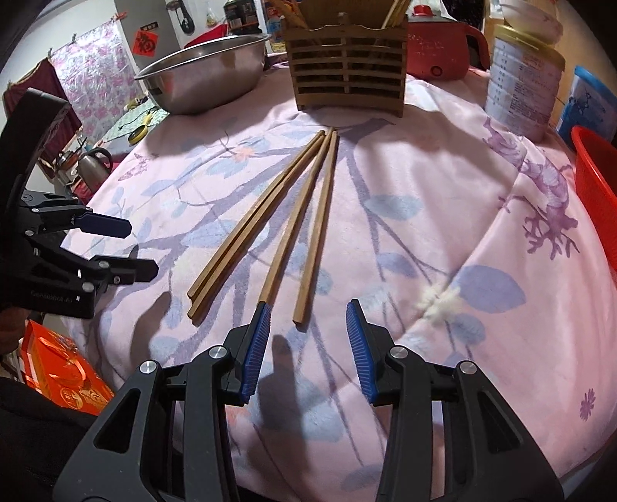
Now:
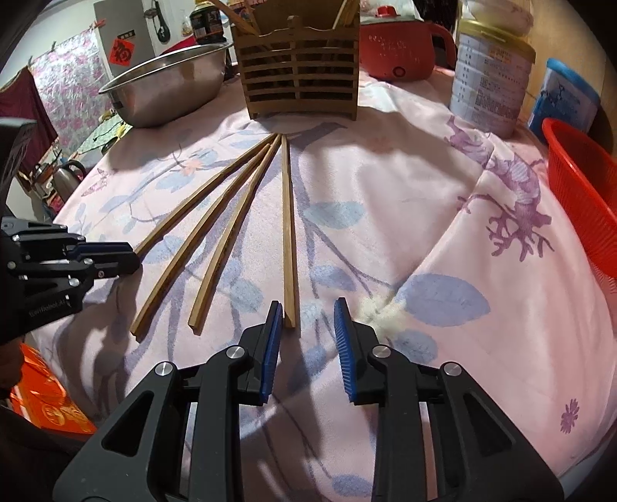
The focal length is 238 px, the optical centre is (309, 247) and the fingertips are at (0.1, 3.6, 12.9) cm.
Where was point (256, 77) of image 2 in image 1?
[305, 69]
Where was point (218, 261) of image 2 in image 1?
[286, 246]
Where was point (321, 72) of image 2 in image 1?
[369, 69]
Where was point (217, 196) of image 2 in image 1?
[275, 183]
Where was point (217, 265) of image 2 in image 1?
[285, 250]
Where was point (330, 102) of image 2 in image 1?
[378, 98]
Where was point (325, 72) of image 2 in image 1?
[373, 69]
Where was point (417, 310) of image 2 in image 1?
[468, 296]
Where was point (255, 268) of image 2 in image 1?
[322, 253]
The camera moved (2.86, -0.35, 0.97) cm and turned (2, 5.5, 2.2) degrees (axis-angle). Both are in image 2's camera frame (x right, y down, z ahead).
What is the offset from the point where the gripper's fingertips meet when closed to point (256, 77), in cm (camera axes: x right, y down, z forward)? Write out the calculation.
In image 1: (305, 69)
Lens distortion: too large to triangulate
Estimated depth ≈ 22.7 cm
Right of the camera ≈ -6.3 cm
Down from the camera ≈ -20.4 cm
From the fingertips = (right, down, depth) - fingertips = (-6.3, -20.4, 22.7) - (0.1, 3.6, 12.9) = (-6.4, -24.0, 9.8) cm
Is that point where the fingertips would close? no
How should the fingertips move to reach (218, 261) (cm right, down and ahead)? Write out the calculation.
In image 1: (286, 246)
Lens distortion: too large to triangulate
Estimated depth ≈ 15.0 cm
Right of the camera ≈ -6.0 cm
Down from the camera ≈ 1.0 cm
From the fingertips = (right, down, depth) - fingertips = (-6.0, 1.0, 15.0) - (0.1, 3.6, 12.9) = (-6.1, -2.6, 2.1) cm
Is that point where the fingertips would close? no
